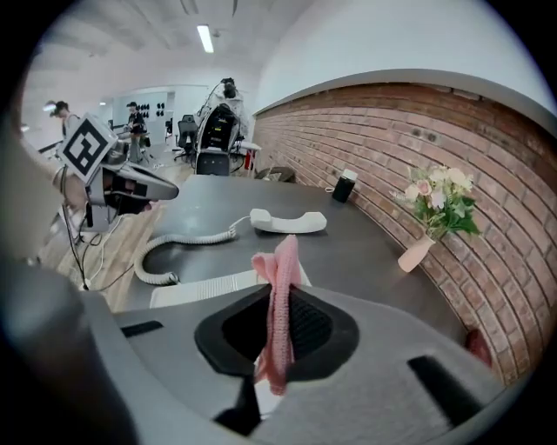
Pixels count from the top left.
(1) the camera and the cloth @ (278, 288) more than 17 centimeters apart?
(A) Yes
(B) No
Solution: (B)
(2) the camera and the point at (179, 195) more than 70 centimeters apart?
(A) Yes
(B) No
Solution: (B)
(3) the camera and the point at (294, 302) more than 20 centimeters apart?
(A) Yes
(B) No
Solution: (B)
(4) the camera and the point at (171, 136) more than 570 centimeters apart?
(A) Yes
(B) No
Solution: (B)
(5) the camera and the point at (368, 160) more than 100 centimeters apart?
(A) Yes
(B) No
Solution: (B)
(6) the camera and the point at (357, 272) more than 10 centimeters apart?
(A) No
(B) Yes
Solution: (B)
